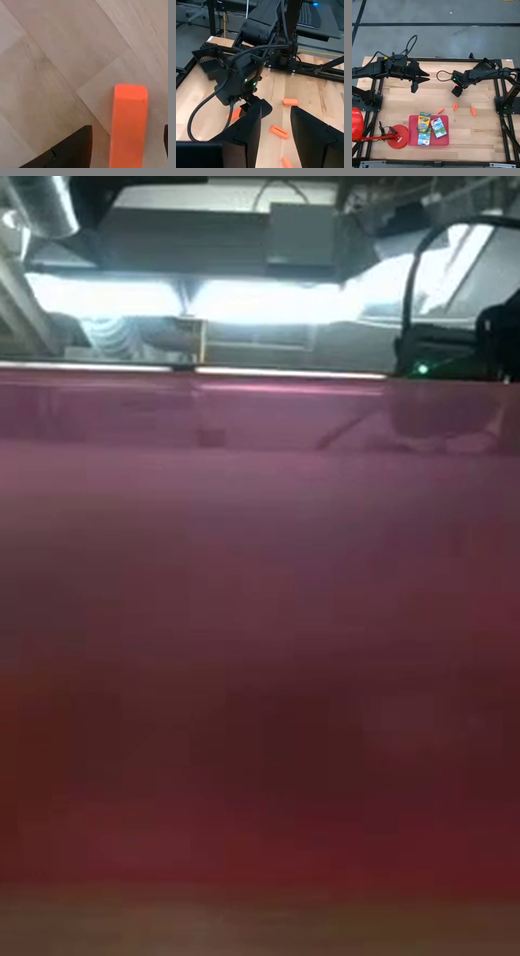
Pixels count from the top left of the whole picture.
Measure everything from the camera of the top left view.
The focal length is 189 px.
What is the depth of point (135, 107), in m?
0.116
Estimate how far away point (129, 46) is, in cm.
12.3
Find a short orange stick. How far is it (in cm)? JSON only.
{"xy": [129, 129], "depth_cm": 11.7}
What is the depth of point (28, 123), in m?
0.125
